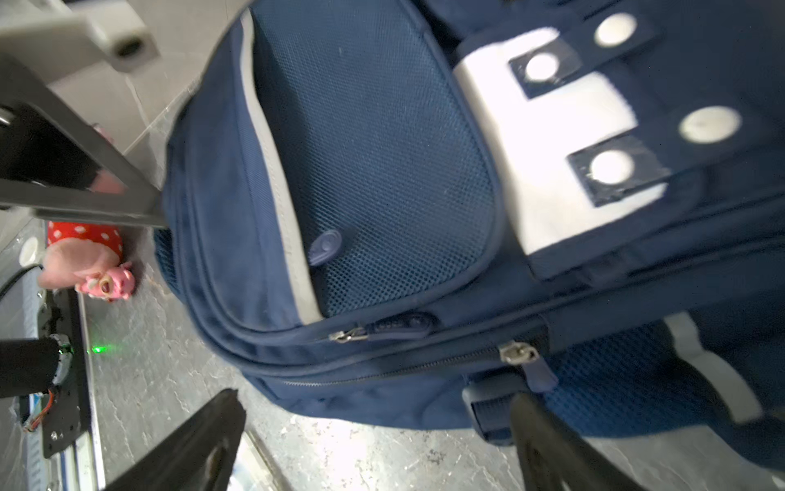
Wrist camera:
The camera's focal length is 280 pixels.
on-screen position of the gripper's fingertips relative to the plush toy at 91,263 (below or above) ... below
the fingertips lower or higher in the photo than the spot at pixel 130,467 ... higher
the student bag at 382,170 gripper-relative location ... right by 4 mm, up by 56 mm and forward by 79 mm
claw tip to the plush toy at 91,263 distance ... 411 mm
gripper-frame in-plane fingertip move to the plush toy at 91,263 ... left by 336 mm and down by 77 mm
